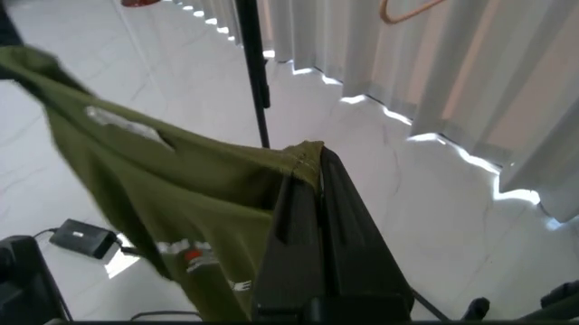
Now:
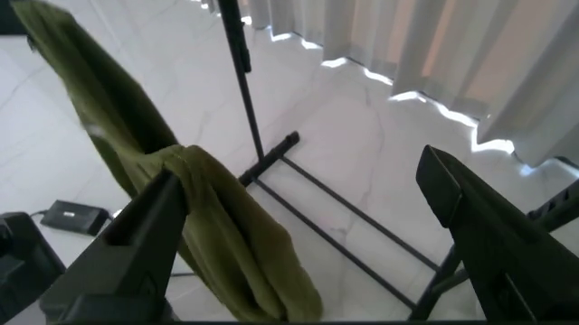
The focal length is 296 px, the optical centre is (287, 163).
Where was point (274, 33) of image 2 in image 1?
[296, 67]
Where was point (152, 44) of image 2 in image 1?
[178, 71]
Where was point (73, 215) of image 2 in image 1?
[82, 235]
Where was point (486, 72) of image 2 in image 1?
[510, 119]
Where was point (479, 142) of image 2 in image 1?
[501, 190]
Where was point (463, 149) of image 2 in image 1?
[484, 196]
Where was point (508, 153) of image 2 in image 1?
[534, 203]
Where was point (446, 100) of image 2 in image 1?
[467, 144]
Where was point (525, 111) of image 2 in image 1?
[552, 162]
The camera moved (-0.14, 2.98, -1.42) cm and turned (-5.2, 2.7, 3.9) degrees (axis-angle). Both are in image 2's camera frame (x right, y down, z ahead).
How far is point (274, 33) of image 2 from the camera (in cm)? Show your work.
Match in image 1: (296, 67)
Lens distortion: small
Corrected for the turn = (296, 67) rotated by (5.2, -2.7, -3.9) degrees = (274, 36)
Disparity in y = 36 - 33 = 3 px, too small to triangulate
Depth ≈ 167.3 cm
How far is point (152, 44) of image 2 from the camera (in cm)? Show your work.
Match in image 1: (178, 71)
Lens distortion: small
Corrected for the turn = (178, 71) rotated by (5.2, -2.7, -3.9) degrees = (151, 47)
Disparity in y = 47 - 44 = 3 px, too small to triangulate
Depth ≈ 178.0 cm
